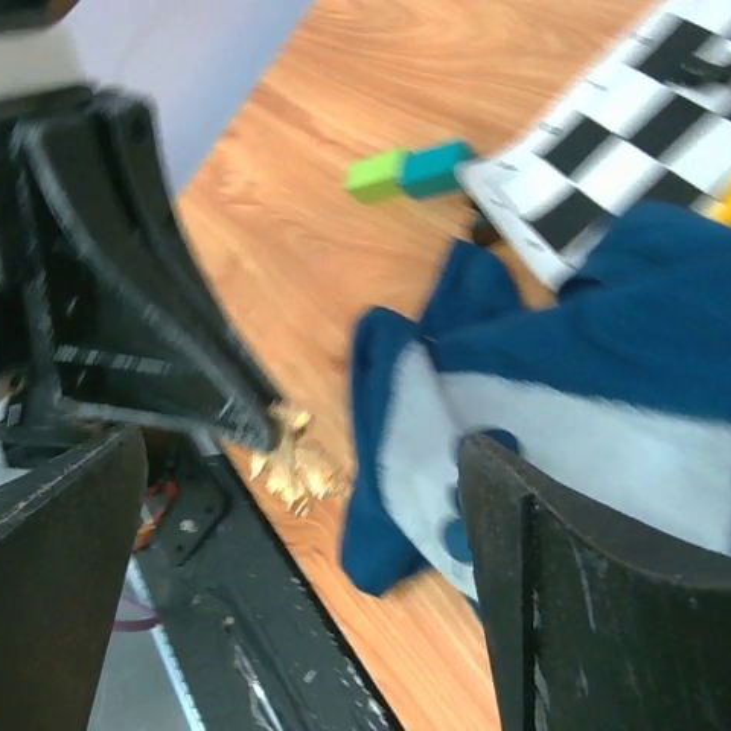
Would a person facing the camera need to reach to their right to get the garment at (629, 384)?

no

From which side should air be blown at the garment at (629, 384) to move it away from the photo's middle, right or left?

left

